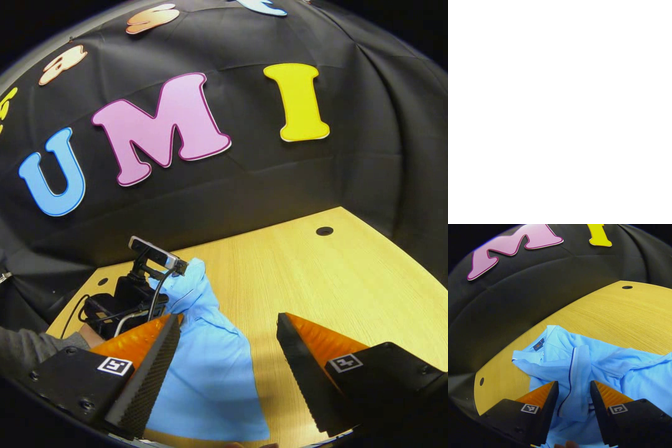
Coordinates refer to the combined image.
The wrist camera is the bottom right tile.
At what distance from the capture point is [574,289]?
0.355 m

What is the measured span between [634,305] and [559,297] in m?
0.266

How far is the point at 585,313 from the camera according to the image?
0.968 ft

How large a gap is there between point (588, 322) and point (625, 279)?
17.92 inches

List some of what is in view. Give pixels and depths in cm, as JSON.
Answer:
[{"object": "table", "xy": [641, 314], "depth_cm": 18.0}]

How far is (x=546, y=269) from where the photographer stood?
259 mm

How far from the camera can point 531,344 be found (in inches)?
12.56

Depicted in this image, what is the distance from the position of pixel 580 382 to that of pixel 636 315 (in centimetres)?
21.8

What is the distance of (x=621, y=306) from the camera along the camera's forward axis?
0.236m

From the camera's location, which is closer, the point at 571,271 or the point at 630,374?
the point at 630,374

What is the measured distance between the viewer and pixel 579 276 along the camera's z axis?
0.318m

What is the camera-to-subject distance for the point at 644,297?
208 mm

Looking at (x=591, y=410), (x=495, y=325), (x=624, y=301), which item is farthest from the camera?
(x=495, y=325)

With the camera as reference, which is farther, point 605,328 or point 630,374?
point 605,328

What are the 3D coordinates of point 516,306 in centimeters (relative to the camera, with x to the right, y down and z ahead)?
(-15.3, -11.7, 31.1)

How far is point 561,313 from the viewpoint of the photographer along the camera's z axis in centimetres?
36.7

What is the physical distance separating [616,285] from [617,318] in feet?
0.951

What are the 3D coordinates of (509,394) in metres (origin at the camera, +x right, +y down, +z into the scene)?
(-0.145, 0.174, 0.202)
